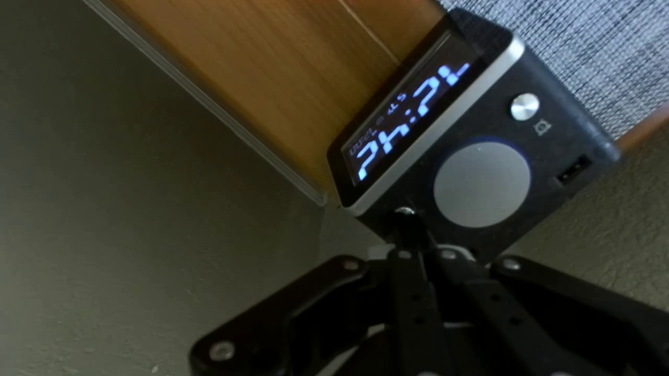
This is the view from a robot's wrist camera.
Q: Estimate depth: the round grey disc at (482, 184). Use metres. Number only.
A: 0.159
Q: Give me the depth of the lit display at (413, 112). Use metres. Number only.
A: 0.173
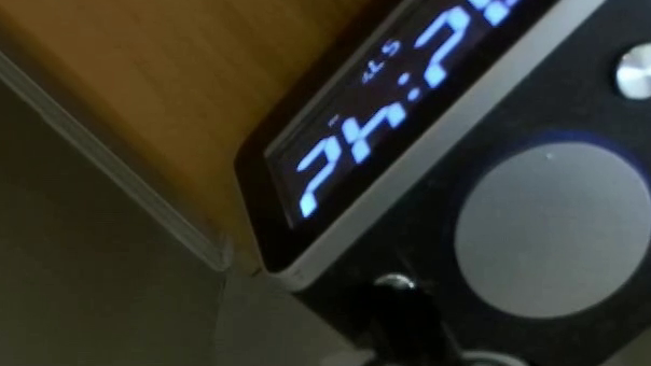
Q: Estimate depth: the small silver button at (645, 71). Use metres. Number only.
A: 0.155
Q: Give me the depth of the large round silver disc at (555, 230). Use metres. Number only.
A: 0.165
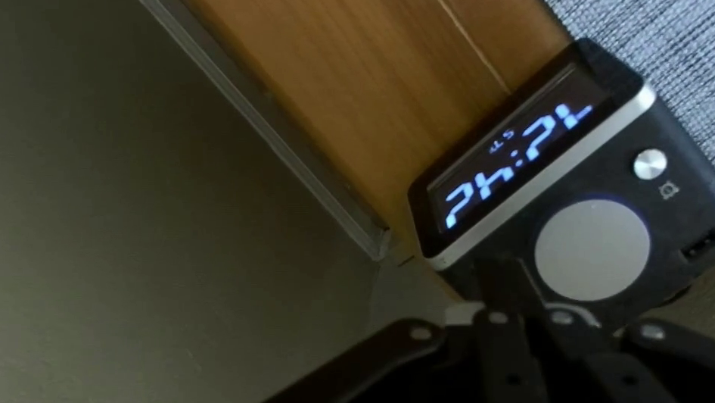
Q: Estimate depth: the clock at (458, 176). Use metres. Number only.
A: 0.233
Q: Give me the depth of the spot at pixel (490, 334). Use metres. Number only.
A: 0.117
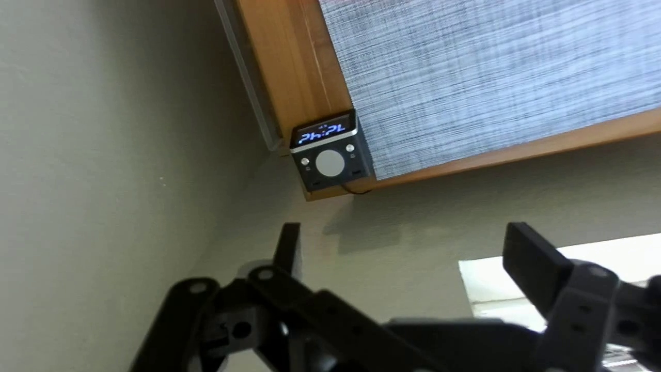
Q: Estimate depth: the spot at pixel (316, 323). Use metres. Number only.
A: 0.087
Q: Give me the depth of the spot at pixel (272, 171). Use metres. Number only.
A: 1.028
